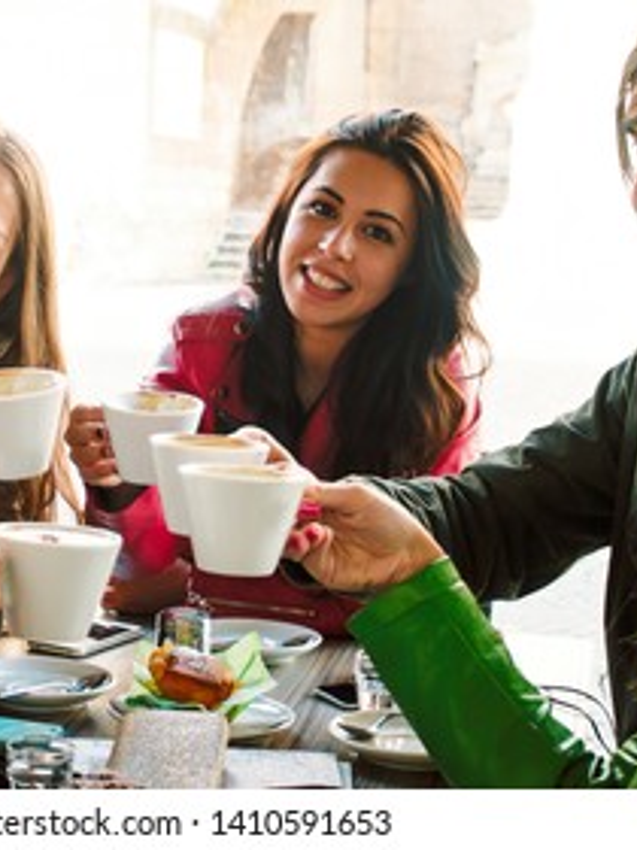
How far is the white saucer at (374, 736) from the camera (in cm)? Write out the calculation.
Edges: (327, 725), (434, 769)
Real span ≈ 11.1 cm
Span in the image = sqrt((434 - 327)^2 + (769 - 725)^2) = 116 px
Focal length ≈ 1540 px
Distance = focal length * real span / span in the image = 1540 * 11.1 / 116 = 147.4 cm
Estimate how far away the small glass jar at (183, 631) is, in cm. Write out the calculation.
Edges: (156, 628), (210, 628)
Real span ≈ 6.0 cm
Span in the image = 210 - 156 = 54 px
Distance = focal length * real span / span in the image = 1540 * 6.0 / 54 = 171.1 cm
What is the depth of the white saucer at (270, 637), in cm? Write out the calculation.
Edges: (209, 624), (322, 642)
Real span ≈ 14.1 cm
Span in the image = sqrt((322 - 209)^2 + (642 - 624)^2) = 114 px
Distance = focal length * real span / span in the image = 1540 * 14.1 / 114 = 190.5 cm
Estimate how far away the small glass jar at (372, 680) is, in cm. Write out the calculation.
Edges: (357, 650), (381, 710)
Real span ≈ 6.9 cm
Span in the image = sqrt((381 - 357)^2 + (710 - 650)^2) = 65 px
Distance = focal length * real span / span in the image = 1540 * 6.9 / 65 = 163.5 cm
